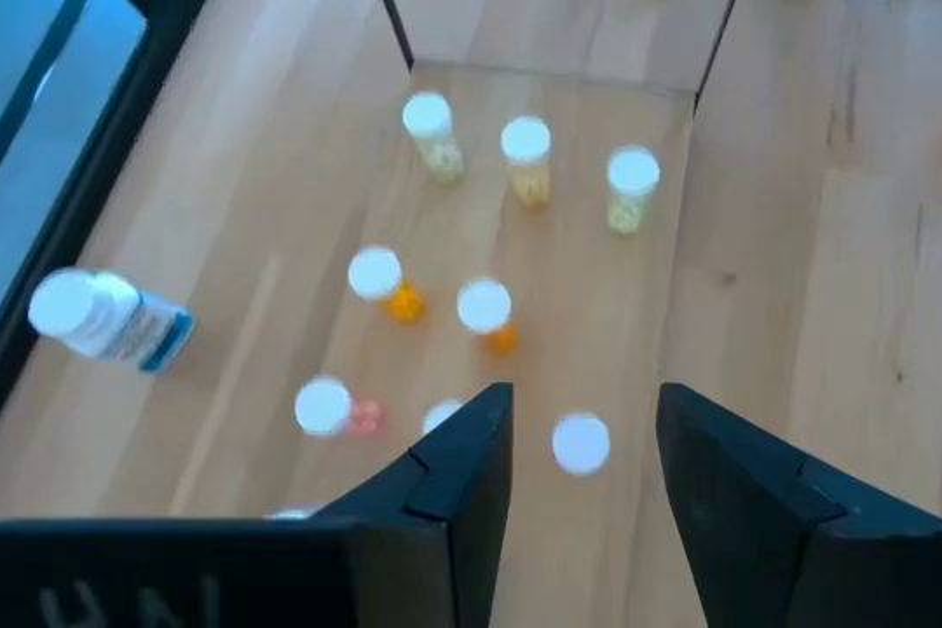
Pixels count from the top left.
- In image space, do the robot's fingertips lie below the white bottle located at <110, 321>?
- Yes.
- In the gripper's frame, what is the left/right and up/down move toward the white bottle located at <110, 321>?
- 26.7 cm left, 6.2 cm down.
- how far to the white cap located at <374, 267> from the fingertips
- 21.0 cm.
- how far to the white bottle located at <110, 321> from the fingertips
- 35.1 cm.
